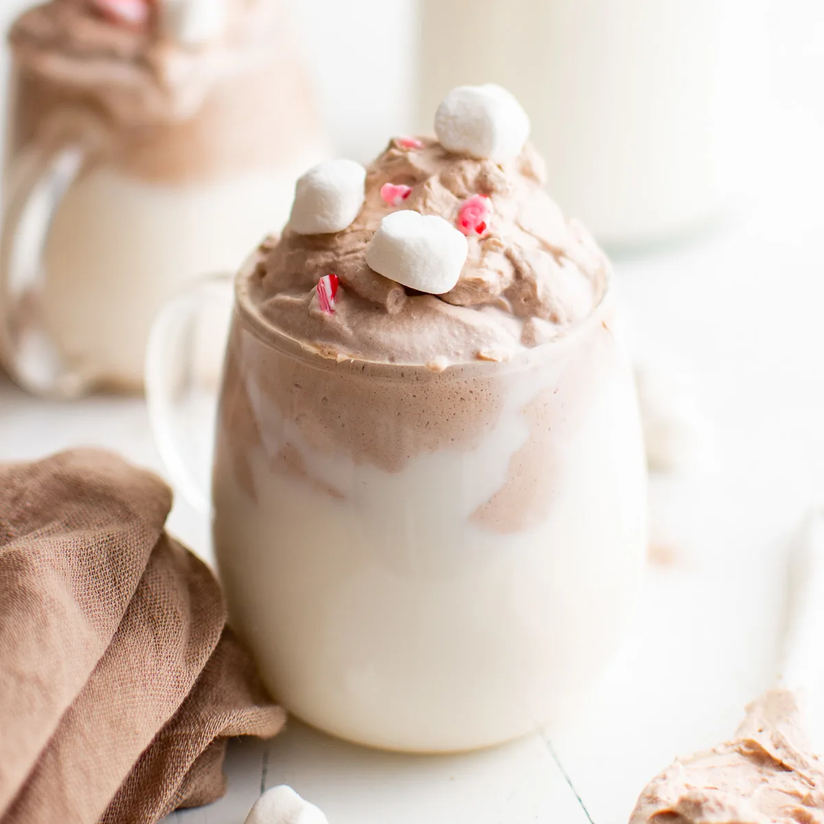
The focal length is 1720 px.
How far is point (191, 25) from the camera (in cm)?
43.4
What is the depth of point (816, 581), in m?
0.379
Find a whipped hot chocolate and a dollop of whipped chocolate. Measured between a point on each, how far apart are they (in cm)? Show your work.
Whipped hot chocolate: pixel (431, 448), depth ≈ 30.1 cm
Dollop of whipped chocolate: pixel (487, 292), depth ≈ 30.2 cm
Difference in the image plane ≈ 2.9 cm
Depth difference = 30.2 − 30.1 = 0.1 cm
Total distance = √(difference in the image plane² + depth difference²) = √(2.9² + 0.1²) = 2.9 cm
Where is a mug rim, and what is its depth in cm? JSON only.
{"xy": [404, 367], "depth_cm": 29.6}
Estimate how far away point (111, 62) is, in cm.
43.6
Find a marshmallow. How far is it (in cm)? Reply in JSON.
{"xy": [417, 251], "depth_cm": 29.4}
